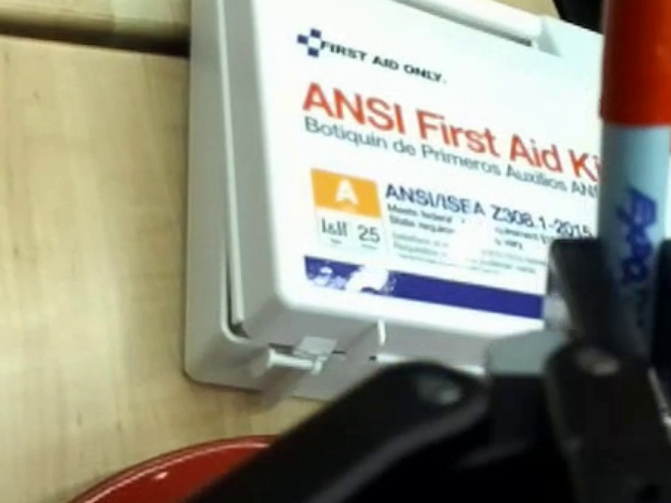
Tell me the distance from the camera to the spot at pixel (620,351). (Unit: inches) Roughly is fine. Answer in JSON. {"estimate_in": 5}
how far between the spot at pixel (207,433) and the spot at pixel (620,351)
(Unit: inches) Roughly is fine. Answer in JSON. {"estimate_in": 11}
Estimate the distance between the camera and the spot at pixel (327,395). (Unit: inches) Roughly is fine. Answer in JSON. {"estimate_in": 16}
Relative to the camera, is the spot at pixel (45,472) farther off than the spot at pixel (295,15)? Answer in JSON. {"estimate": false}
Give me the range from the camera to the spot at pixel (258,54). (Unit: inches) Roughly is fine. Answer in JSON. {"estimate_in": 16}
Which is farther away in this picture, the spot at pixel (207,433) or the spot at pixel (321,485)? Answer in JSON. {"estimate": "spot at pixel (207,433)"}
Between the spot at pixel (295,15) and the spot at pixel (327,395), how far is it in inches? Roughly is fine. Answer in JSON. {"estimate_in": 6}
